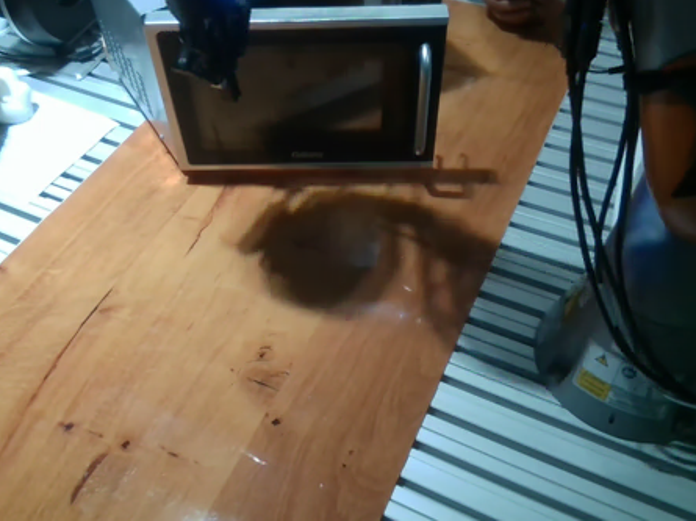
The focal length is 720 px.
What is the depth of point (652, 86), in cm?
49.9
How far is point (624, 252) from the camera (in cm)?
68.6
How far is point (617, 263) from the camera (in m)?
0.689
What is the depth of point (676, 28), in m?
0.473
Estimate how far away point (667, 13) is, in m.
0.474
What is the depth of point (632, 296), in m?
0.675
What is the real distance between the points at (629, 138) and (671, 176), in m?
0.049
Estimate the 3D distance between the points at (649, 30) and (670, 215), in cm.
13.2
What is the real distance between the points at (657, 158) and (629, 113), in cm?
4.3
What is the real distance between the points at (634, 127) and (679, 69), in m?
0.058
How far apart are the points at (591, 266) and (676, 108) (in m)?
0.259
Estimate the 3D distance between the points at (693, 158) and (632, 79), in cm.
7.3
